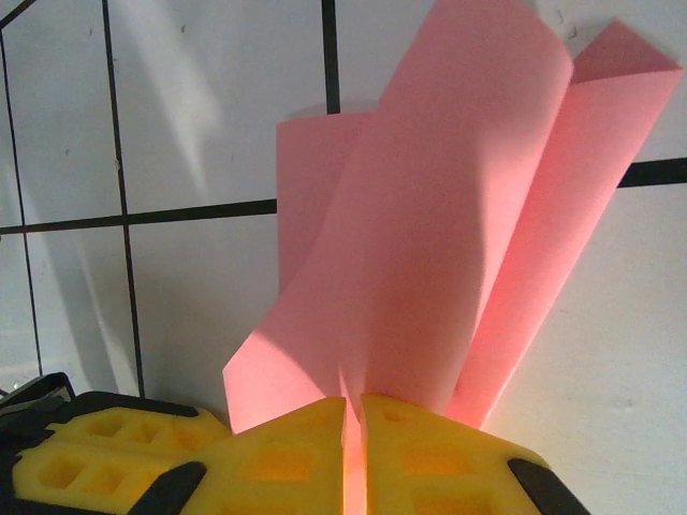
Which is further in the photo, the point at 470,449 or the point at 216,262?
the point at 216,262

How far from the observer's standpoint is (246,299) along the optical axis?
0.126 m

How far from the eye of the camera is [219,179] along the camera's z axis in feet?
0.417

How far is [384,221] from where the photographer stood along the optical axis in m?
0.093

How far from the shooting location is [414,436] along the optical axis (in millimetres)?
71

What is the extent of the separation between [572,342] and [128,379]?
0.163m

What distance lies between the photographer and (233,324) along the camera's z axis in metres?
0.130

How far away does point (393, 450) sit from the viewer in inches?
2.65

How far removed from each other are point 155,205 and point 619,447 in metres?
0.146

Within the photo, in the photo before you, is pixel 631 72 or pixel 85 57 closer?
pixel 631 72

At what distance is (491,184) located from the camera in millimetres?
79

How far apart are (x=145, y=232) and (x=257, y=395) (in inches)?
2.89

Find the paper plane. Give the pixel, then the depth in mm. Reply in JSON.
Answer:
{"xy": [430, 247], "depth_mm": 87}

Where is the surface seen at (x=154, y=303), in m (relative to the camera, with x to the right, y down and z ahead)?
(-0.069, 0.015, 0.155)

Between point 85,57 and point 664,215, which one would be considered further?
point 85,57

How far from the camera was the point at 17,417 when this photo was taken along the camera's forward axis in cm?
12.4

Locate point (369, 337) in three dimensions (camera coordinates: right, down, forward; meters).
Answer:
(0.006, 0.017, 0.097)

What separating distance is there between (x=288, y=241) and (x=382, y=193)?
0.032 meters
